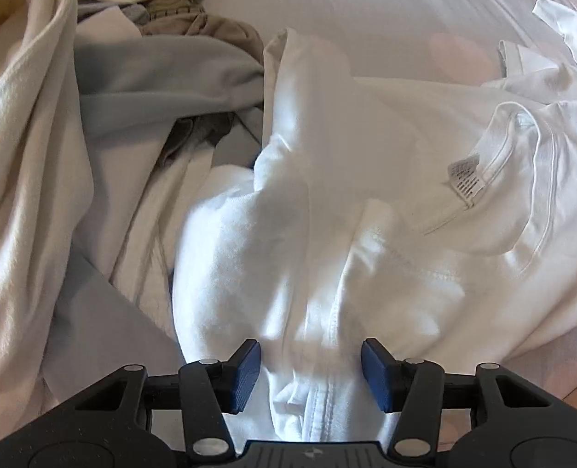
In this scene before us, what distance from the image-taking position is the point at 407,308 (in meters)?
0.15

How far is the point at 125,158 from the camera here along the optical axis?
7.02 inches

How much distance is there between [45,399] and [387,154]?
261mm

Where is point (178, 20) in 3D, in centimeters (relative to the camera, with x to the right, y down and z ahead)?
(-7.4, -14.4, 19.2)

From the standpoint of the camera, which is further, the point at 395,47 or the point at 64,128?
the point at 395,47

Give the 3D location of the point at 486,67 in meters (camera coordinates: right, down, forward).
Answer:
(0.172, -0.155, 0.249)

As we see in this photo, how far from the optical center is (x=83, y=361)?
168mm

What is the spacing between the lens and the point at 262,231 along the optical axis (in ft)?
0.47

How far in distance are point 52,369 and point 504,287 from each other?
0.869 feet

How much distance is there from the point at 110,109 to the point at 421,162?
189mm

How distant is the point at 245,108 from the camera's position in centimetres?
20.0

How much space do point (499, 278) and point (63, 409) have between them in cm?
20.3

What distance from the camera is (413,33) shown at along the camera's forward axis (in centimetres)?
25.7

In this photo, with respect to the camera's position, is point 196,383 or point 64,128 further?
point 64,128

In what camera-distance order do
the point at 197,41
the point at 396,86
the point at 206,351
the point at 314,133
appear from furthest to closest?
the point at 396,86, the point at 197,41, the point at 314,133, the point at 206,351

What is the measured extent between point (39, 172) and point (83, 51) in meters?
0.08

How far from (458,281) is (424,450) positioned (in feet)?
0.41

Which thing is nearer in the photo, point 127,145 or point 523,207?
point 127,145

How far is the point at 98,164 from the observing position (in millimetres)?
167

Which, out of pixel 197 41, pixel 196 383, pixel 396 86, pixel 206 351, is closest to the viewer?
pixel 196 383

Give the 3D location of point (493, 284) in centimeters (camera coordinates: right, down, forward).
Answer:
(11.0, 2.5, 16.3)

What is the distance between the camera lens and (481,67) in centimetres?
24.9

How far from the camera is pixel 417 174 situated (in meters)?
0.21
